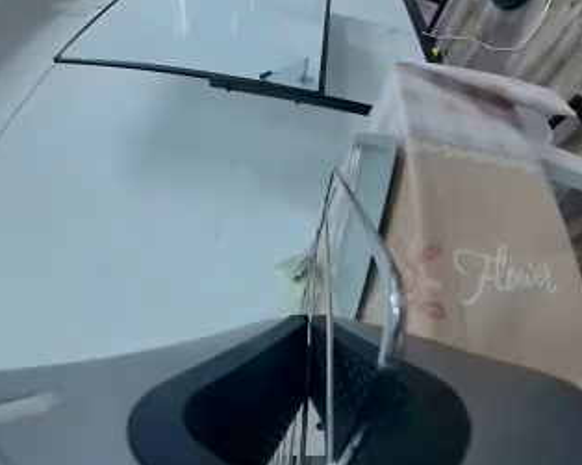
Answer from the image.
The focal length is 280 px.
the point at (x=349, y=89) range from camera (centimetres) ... 114.8
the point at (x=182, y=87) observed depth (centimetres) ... 104.2
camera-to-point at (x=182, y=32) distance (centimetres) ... 74.8
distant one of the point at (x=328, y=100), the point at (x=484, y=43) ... point at (x=484, y=43)
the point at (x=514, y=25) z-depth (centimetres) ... 78.1
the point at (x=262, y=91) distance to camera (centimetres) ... 70.6
